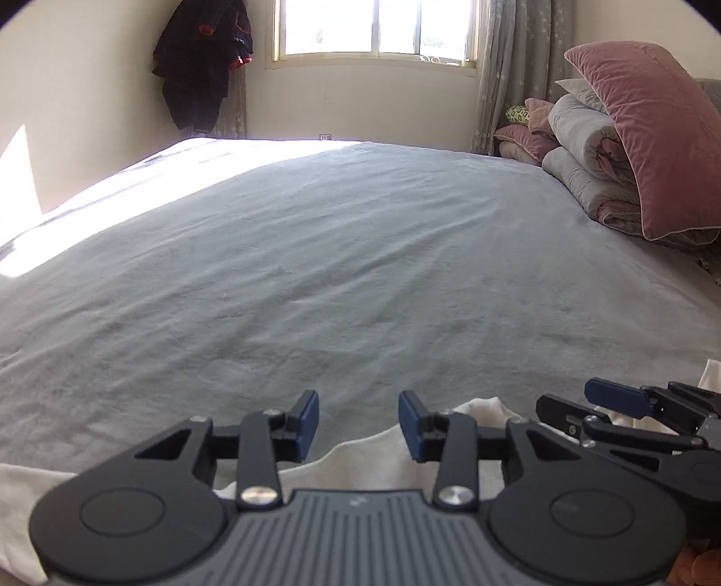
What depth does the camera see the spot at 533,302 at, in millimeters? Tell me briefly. The spot at 533,302 has a depth from the camera of 356 mm.
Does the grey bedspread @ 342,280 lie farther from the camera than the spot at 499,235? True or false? False.
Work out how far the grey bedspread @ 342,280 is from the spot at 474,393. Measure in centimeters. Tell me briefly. A string stretched from the grey bedspread @ 342,280 to the spot at 474,393 would measure 19.1 cm.
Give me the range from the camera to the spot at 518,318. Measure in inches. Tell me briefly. Relative to the camera, the spot at 518,318 sits at a depth of 12.9 in.
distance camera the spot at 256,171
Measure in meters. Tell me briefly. From where the picture was taken, the spot at 256,171 is about 0.766 m away.
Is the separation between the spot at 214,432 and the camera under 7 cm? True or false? False.
